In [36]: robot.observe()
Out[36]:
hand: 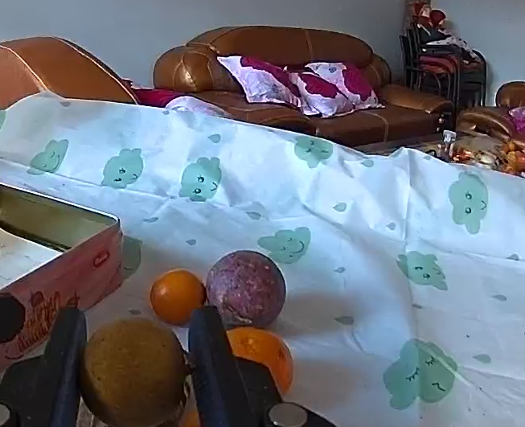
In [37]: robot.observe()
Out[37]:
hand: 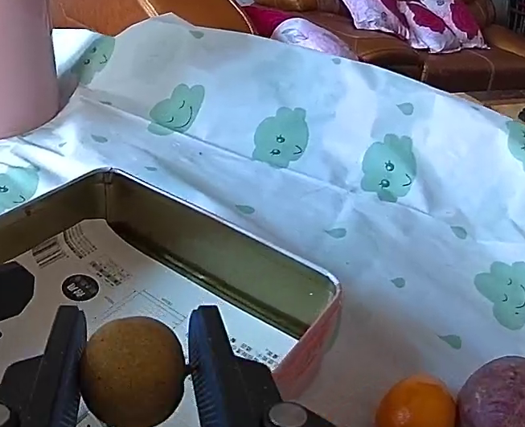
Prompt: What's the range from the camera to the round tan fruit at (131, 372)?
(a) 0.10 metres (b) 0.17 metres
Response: a

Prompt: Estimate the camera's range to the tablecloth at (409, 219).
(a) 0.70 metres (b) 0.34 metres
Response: b

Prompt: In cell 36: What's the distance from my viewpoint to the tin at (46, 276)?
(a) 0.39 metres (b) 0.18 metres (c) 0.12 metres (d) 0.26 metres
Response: d

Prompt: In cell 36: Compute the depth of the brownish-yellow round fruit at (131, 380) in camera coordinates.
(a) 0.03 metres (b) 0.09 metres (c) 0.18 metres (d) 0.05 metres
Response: b

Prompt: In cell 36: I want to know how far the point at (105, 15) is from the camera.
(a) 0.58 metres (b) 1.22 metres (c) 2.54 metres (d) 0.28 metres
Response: c

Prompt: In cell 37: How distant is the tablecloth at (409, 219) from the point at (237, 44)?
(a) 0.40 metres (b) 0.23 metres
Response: b

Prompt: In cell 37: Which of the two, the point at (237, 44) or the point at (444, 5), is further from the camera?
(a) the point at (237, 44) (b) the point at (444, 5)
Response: b

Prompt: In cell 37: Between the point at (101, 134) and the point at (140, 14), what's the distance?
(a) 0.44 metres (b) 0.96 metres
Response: b

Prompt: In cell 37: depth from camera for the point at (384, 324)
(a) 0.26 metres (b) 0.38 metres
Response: a

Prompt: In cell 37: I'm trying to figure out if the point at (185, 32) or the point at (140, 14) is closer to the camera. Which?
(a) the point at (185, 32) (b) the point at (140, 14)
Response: a

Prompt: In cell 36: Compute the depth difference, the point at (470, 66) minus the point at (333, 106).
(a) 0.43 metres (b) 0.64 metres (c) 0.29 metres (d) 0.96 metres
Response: d

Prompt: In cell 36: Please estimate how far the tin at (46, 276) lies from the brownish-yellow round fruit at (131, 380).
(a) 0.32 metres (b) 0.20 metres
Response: b

